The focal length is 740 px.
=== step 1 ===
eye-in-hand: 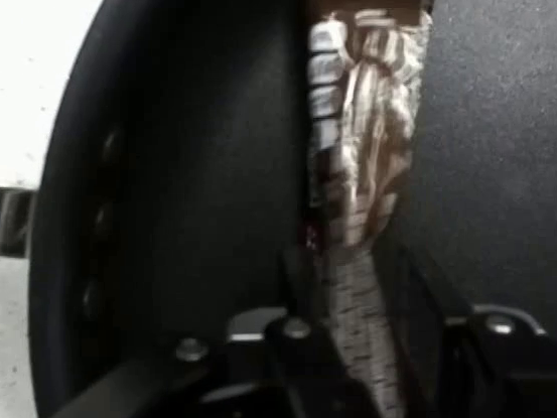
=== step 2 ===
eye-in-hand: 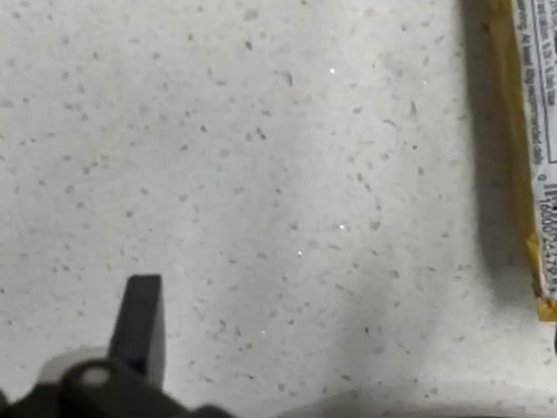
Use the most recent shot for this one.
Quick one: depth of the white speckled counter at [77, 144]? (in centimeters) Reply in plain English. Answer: Maybe 25.1 centimeters.
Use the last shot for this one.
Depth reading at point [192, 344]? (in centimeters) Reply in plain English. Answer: Approximately 27.7 centimeters.
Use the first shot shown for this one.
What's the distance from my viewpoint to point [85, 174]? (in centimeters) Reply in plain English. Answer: 16.9 centimeters, roughly.
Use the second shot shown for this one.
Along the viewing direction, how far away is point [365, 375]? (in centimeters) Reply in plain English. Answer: Close to 27.2 centimeters.
